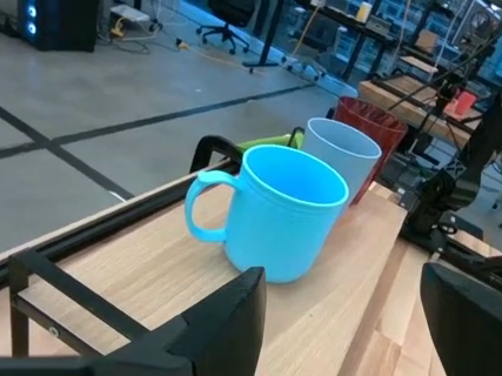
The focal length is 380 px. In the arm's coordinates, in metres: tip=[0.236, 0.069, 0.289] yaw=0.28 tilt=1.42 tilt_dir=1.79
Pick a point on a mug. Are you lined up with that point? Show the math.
Mug: at (279, 212)
Going straight down, the gripper lands: below the picture
Gap right in the picture: about -0.005 m
Gap up in the picture: about 0.151 m
Picture right, in the arm's axes = (cos(yaw), sin(yaw)) = (cos(0.28), sin(0.28)) = (0.961, 0.276)
Picture up, in the arm's axes = (-sin(yaw), cos(yaw)) = (-0.276, 0.961)
Move = gap right * picture right + gap up * picture up = -0.005 * (0.961, 0.276) + 0.151 * (-0.276, 0.961) = (-0.046, 0.144) m
New position = tip + move = (0.236, 0.069) + (-0.046, 0.144) = (0.190, 0.213) m
Length of the move = sqrt((-0.046)^2 + 0.144^2) = 0.151 m
Lined up (within 0.02 m)? 0.151 >= 0.02, so no
